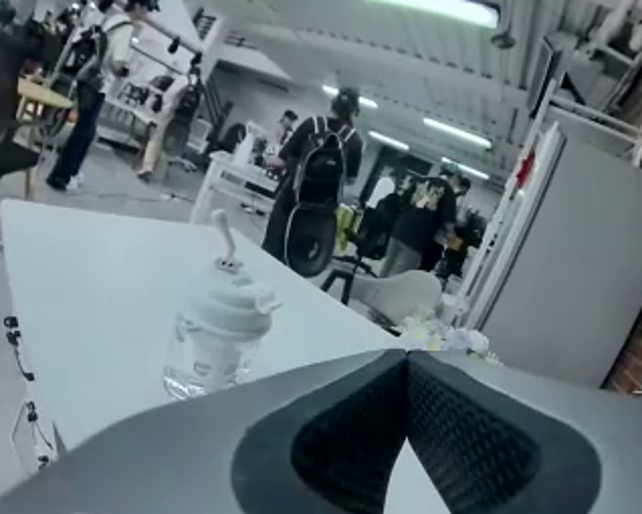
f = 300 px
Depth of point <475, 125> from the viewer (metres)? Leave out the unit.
3.474
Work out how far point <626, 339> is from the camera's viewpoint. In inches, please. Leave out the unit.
30.8
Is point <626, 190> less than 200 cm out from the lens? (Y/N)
Y
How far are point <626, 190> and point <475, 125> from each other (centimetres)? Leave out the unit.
336.8
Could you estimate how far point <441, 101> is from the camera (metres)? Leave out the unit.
3.453
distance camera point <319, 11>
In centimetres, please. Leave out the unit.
313.0
